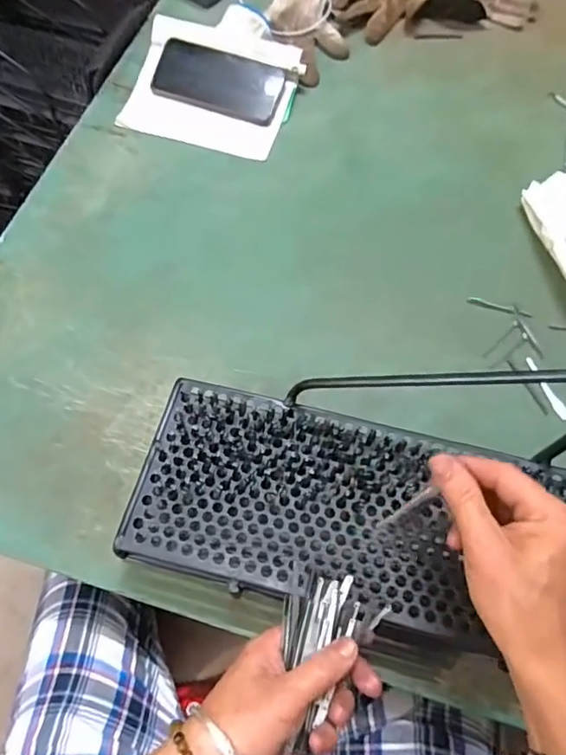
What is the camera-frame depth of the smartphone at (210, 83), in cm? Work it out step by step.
Edge pixels: (158, 63), (279, 100)
Actual span across the view ≈ 16.4 cm
Span in pixels = √((279 − 158)² + (100 − 63)²) = 127 px
Focal length ≈ 540 px
Distance = focal length × actual span / span in pixels = 540 × 16.4 / 127 = 69.7 cm
